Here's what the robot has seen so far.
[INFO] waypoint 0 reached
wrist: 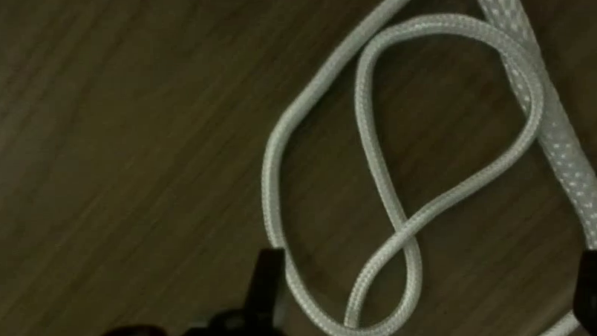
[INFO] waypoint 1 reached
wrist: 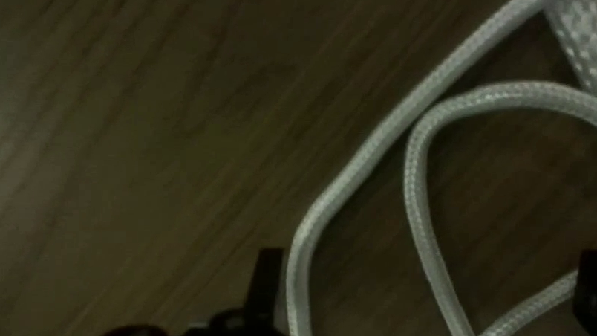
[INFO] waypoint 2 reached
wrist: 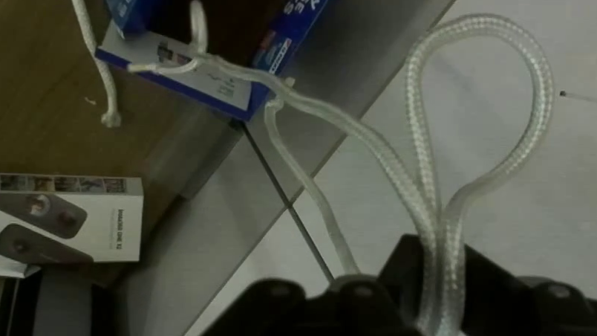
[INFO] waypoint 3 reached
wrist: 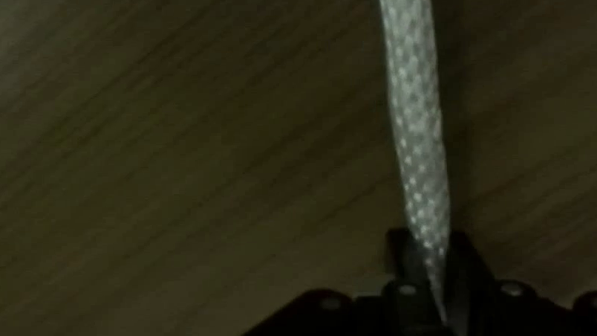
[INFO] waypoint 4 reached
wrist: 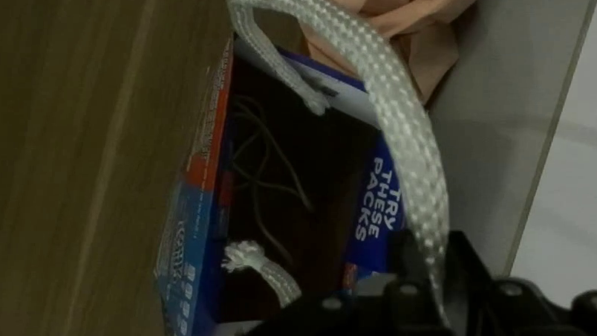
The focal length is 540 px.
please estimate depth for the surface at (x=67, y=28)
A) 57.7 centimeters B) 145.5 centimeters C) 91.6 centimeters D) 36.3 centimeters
A
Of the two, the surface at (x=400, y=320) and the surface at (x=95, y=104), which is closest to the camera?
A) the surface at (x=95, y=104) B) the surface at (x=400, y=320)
B
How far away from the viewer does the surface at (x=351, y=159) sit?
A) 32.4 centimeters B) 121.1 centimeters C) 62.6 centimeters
C
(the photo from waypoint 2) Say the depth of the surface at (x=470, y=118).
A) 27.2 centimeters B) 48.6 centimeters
B
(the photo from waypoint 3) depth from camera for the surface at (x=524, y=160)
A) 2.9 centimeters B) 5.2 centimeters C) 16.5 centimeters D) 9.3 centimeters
C
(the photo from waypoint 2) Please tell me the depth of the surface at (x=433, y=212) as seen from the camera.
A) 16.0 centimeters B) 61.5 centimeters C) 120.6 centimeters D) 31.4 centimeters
A
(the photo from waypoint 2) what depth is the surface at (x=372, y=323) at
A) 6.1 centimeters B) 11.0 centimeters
B
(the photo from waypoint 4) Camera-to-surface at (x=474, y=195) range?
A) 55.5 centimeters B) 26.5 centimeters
A
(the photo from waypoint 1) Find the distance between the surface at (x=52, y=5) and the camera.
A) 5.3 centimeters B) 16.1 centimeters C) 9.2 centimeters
B
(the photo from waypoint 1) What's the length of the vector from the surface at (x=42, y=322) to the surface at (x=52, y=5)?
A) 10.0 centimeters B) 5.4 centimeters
A
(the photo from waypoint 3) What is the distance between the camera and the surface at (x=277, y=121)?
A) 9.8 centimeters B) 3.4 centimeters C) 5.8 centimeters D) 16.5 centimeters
D
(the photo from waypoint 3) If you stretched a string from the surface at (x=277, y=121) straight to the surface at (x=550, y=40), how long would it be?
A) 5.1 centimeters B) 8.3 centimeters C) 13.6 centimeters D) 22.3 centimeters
B
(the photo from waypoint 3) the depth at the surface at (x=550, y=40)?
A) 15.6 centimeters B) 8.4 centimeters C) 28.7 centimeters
A
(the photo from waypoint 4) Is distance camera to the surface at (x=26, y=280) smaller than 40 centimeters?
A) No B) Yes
A
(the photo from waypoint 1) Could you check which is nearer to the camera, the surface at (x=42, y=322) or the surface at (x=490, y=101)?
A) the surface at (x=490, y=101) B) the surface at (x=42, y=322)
A
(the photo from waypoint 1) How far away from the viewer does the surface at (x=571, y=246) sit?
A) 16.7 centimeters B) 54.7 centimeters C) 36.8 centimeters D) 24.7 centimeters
A
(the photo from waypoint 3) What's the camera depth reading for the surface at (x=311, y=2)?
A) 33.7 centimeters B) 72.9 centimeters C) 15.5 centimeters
C
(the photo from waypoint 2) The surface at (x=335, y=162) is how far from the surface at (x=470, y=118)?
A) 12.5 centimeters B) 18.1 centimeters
B
